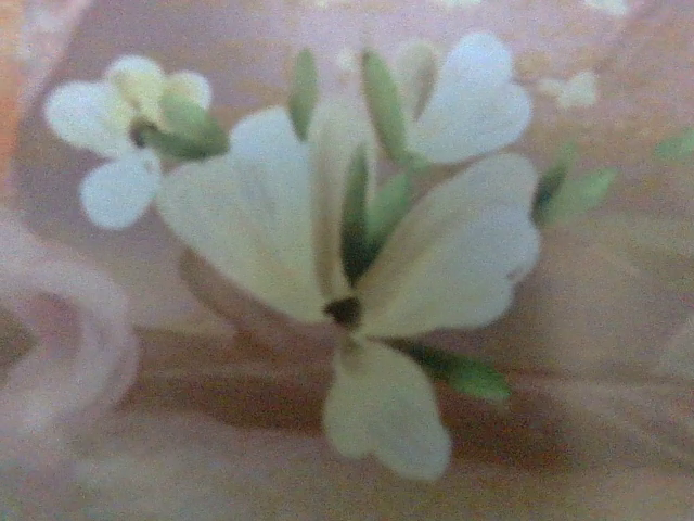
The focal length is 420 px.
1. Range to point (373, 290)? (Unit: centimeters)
11.4 centimeters.
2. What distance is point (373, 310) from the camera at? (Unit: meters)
0.113 meters.
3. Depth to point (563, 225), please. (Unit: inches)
4.8 inches.
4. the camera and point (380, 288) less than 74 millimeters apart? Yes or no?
No.
